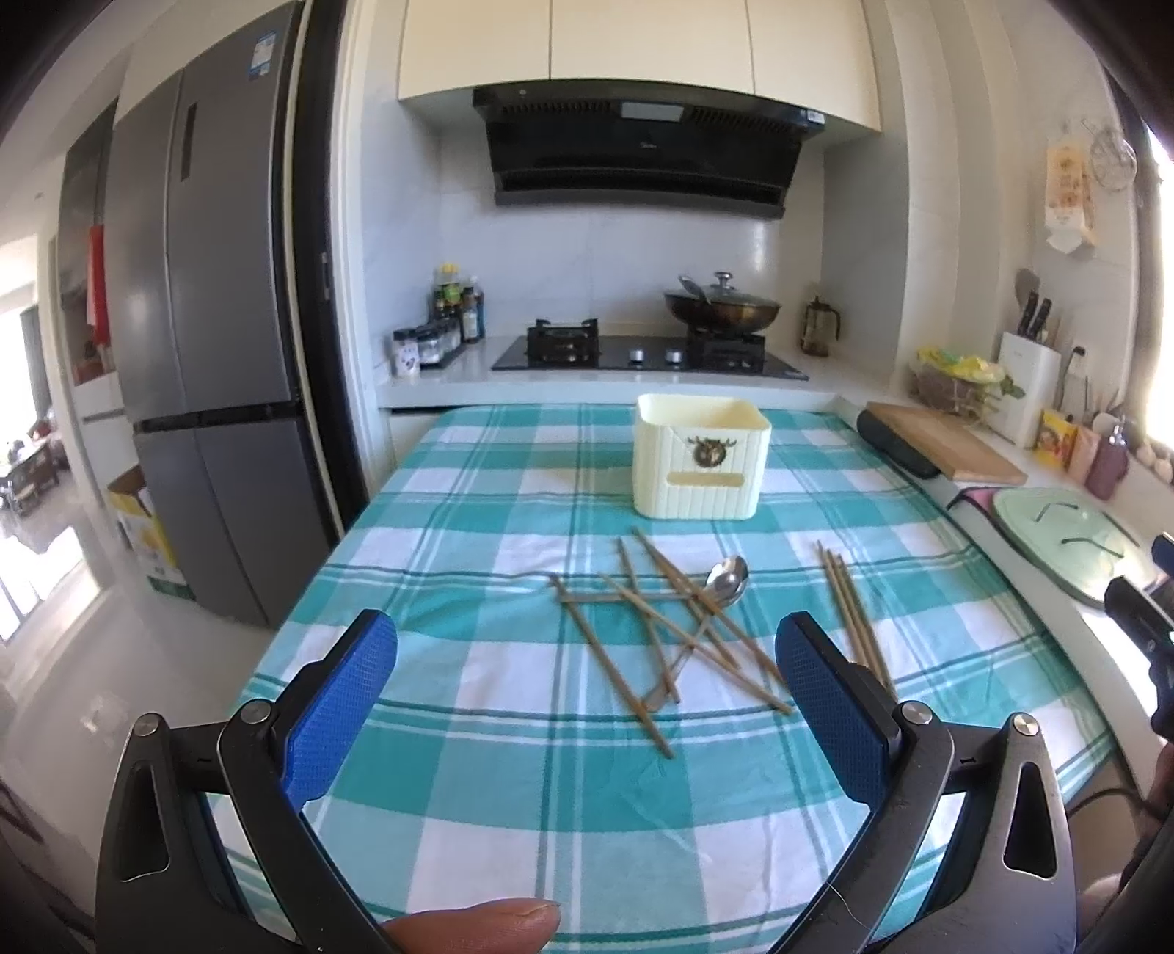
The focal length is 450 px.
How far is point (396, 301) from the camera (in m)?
0.97
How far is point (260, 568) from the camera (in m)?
1.09
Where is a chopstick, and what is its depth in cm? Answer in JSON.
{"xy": [577, 614], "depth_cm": 41.2}
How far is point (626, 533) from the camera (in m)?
0.53
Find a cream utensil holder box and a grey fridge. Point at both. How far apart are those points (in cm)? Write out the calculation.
Cream utensil holder box: pixel (698, 455), depth ≈ 51.2 cm
Grey fridge: pixel (218, 389), depth ≈ 83.7 cm
Difference in the image plane ≈ 105.9 cm
Depth difference = 83.7 - 51.2 = 32.5 cm
Straight-line distance = sqrt(difference in the image plane^2 + depth difference^2) = sqrt(105.9^2 + 32.5^2) = 110.8 cm
